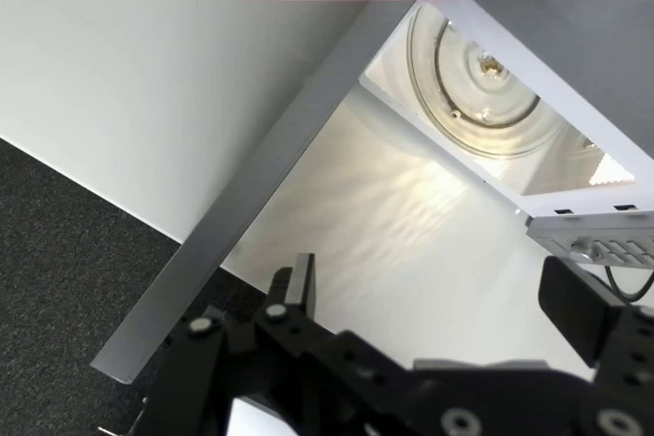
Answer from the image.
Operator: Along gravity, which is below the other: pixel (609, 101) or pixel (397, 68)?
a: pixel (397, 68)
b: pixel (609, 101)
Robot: a
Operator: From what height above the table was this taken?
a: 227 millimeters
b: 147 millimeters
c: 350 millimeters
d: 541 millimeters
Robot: d
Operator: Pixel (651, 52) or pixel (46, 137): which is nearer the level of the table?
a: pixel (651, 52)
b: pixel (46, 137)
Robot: b
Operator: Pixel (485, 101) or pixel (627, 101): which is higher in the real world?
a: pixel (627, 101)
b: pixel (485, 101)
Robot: a
